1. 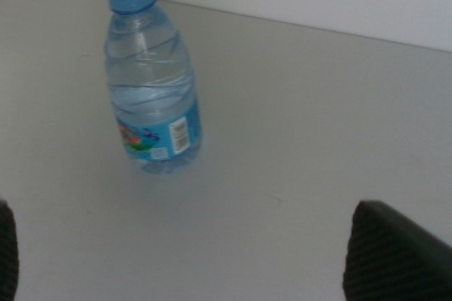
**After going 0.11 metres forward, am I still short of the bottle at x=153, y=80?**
yes

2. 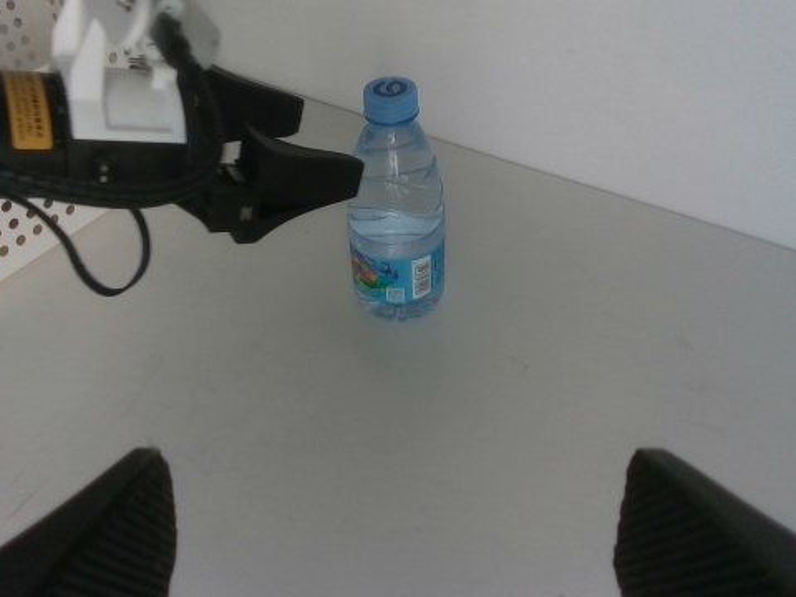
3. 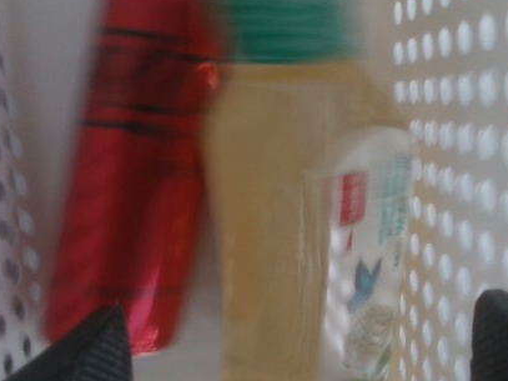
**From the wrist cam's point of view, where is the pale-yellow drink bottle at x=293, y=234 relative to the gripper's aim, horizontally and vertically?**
left by 0.002 metres / up by 0.002 metres

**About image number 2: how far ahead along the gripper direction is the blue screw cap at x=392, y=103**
approx. 0.336 metres

